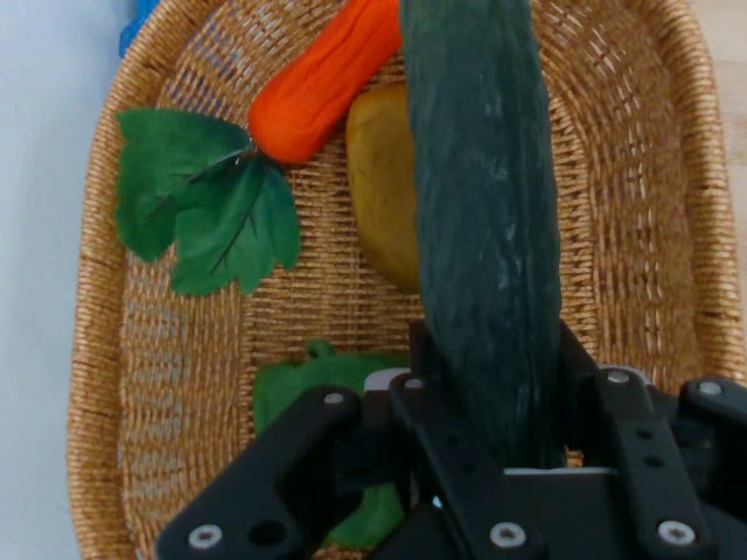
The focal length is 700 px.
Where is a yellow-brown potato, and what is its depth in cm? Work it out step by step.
Location: (381, 193)
Edges: (375, 89), (388, 277)
Size in pixels = sqrt((388 - 375)^2 + (277 - 89)^2) = 188 px
Actual size: about 8.5 cm
Distance from the camera = focal length * actual size / size in pixels = 700 * 8.5 / 188 = 31.6 cm
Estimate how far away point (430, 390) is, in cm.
13.9
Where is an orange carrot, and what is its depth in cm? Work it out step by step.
Location: (326, 75)
Edges: (303, 54), (356, 96)
Size in pixels = sqrt((356 - 303)^2 + (96 - 54)^2) = 68 px
Actual size: about 3.1 cm
Distance from the camera = focal length * actual size / size in pixels = 700 * 3.1 / 68 = 31.9 cm
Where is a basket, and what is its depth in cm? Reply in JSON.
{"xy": [117, 385], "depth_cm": 32.0}
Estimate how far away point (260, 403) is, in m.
0.289
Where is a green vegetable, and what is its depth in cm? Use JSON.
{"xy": [284, 386], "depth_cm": 28.4}
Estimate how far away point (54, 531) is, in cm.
36.0
